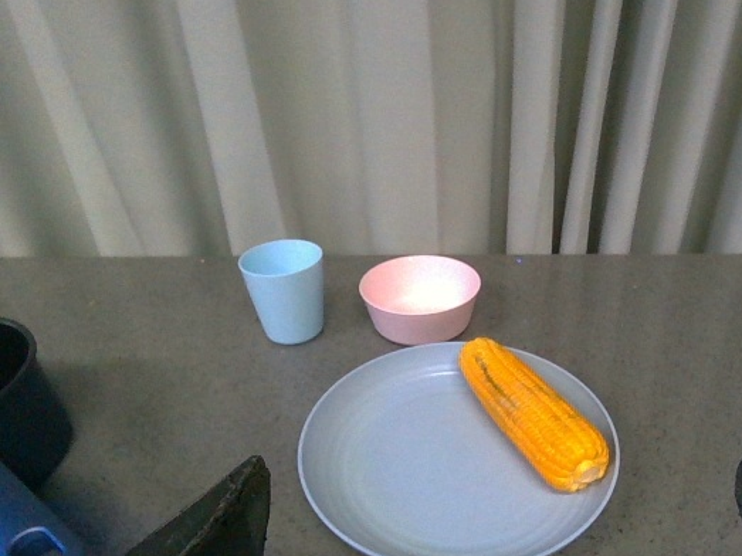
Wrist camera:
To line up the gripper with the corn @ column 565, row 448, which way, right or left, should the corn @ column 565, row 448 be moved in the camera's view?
left
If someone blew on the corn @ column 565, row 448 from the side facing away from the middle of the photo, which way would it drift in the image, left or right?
left
